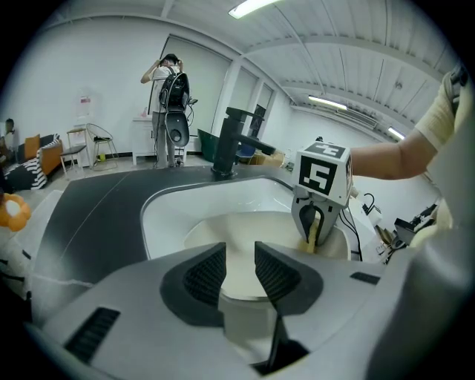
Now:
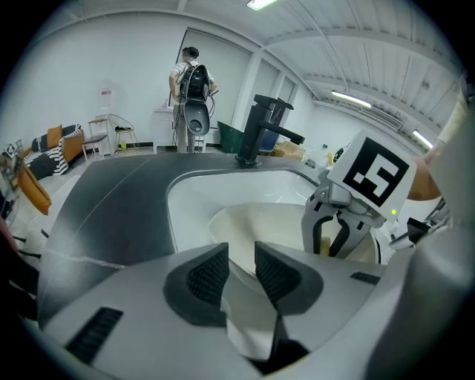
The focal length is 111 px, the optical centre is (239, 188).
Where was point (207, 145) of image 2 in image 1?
[188, 153]
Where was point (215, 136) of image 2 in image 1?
[196, 144]
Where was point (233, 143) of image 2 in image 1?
[214, 150]
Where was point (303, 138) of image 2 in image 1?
[273, 148]
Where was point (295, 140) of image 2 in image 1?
[265, 151]
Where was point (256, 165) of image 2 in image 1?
[232, 175]
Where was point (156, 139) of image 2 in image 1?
[135, 149]
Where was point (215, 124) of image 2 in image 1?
[195, 132]
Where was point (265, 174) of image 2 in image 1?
[241, 184]
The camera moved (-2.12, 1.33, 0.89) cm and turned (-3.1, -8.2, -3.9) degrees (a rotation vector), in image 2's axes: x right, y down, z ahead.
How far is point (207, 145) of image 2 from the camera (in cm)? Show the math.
In image 1: (188, 153)
Lens distortion: small
Without the rotation = (188, 153) rotated by (3.1, 8.2, 3.9) degrees = (208, 146)
Parallax in x = 208 − 207 = 1 px, too small to triangulate
Depth by eye ≈ 254.2 cm
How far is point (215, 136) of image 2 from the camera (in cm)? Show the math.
In image 1: (196, 144)
Lens distortion: small
Without the rotation = (196, 144) rotated by (3.1, 8.2, 3.9) degrees = (216, 137)
Parallax in x = 216 − 215 = 1 px, too small to triangulate
Depth by eye ≈ 252.7 cm
